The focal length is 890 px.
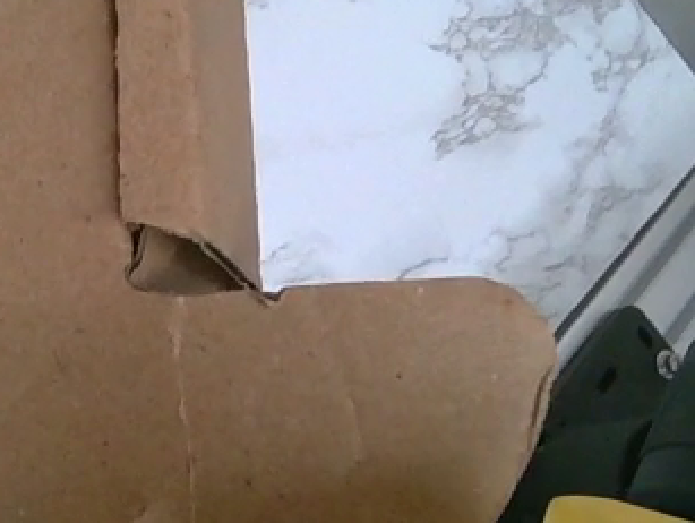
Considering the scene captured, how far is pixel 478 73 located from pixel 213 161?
0.367 m

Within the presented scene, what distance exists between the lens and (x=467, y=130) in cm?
43.7

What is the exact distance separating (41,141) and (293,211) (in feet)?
0.928

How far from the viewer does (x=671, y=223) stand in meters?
0.491

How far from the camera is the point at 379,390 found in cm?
9.6

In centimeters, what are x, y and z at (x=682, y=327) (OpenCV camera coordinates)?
(16.8, 3.3, 47.5)

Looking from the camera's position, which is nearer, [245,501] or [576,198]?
[245,501]

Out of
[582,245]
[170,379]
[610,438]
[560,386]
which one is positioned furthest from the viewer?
[582,245]

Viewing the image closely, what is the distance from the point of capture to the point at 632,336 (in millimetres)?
439

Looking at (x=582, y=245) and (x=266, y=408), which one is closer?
(x=266, y=408)

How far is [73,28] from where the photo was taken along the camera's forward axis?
96 millimetres

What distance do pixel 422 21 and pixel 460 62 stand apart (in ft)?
0.090

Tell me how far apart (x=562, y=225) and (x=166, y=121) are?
14.96 inches

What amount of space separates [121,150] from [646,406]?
0.384m

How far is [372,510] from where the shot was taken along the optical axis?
9.6 centimetres

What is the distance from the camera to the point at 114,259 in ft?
0.304

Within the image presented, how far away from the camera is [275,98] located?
38.6 centimetres

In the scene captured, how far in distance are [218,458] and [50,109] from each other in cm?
4.2

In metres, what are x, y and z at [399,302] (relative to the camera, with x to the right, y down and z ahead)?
(0.005, 0.004, 0.096)

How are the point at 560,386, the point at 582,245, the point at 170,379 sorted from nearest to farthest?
the point at 170,379 < the point at 560,386 < the point at 582,245

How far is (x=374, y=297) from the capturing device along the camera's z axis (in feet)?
0.313

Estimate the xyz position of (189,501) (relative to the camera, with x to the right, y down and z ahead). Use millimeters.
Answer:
(-17, 26, 93)

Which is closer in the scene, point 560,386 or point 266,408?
point 266,408
